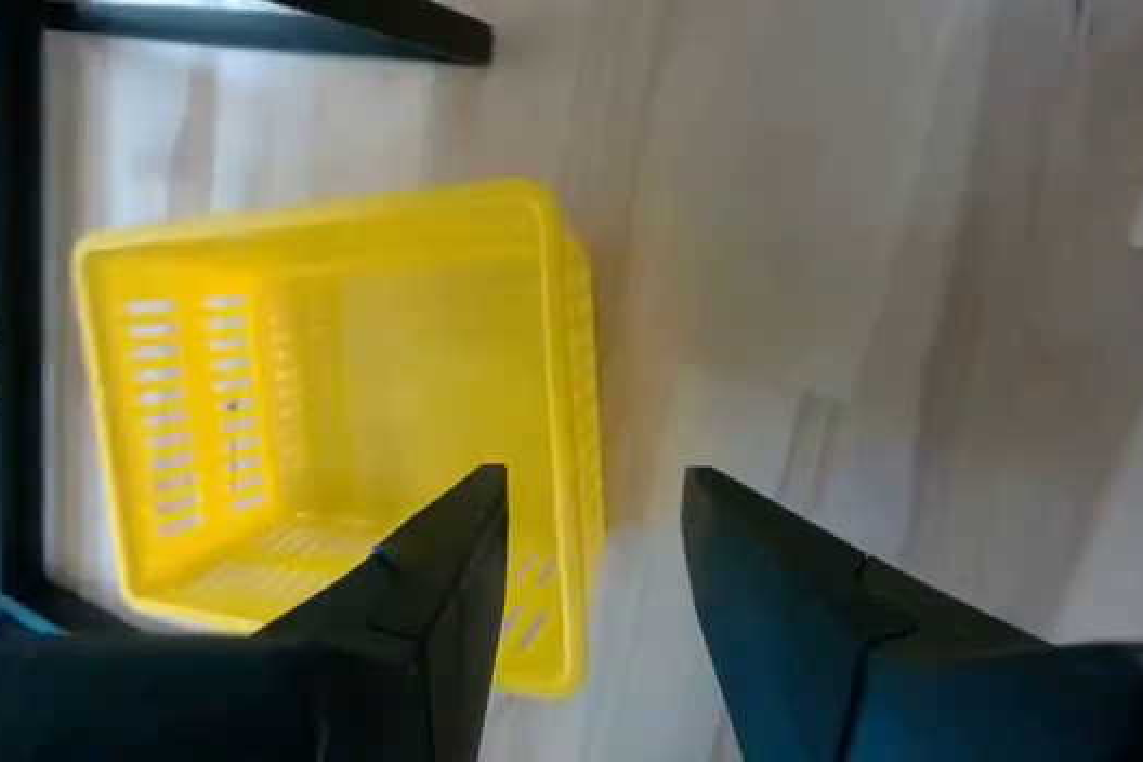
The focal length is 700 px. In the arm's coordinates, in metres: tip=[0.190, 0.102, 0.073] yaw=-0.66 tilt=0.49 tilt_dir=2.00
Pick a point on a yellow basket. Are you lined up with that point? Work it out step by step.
Yellow basket: at (345, 347)
Where the gripper would land: (724, 409)
Error right in the picture ≈ -0.126 m
Error up in the picture ≈ 0.014 m
Picture right, in the arm's axes = (cos(yaw), sin(yaw)) = (cos(-0.66), sin(-0.66)) = (0.790, -0.613)
Picture up, in the arm's axes = (-sin(yaw), cos(yaw)) = (0.613, 0.790)
Move = error right * picture right + error up * picture up = -0.126 * (0.790, -0.613) + 0.014 * (0.613, 0.790) = (-0.091, 0.088) m
New position = tip + move = (0.190, 0.102) + (-0.091, 0.088) = (0.099, 0.190) m
Length of the move = sqrt((-0.091)^2 + 0.088^2) = 0.127 m
Lined up (within 0.02 m)? 0.127 >= 0.02, so no
